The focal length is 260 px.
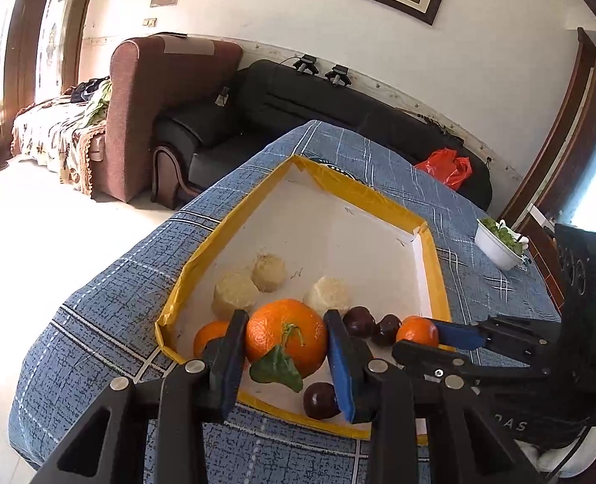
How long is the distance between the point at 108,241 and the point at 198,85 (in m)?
0.96

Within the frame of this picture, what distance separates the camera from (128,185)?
1.15 m

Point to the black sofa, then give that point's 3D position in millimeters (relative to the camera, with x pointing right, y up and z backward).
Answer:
(288, 101), at (-50, 837, -1380)

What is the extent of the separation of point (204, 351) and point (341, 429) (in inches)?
3.53

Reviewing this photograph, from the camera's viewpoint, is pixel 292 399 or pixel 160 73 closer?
pixel 292 399

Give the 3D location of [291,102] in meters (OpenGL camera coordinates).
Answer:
(-0.030, 0.831, -1.382)

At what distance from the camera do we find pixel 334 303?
191 millimetres

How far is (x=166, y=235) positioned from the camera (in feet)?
0.71

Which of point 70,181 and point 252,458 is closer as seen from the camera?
point 252,458

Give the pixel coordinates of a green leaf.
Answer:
[277, 368]

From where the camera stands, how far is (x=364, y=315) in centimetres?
20.3

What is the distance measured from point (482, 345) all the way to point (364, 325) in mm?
99

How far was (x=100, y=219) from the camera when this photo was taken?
107.8cm

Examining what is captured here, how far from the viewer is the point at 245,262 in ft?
0.74

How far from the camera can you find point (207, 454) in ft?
0.33

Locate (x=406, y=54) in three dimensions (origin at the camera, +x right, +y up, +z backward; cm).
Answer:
(72.5, 122.8, -124.9)

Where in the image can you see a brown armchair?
(149,105)

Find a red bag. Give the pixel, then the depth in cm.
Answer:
(445, 166), 106.4 cm

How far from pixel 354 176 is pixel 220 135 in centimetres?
99.3

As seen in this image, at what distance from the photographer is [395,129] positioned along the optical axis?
138.3 centimetres

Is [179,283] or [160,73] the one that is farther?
[160,73]
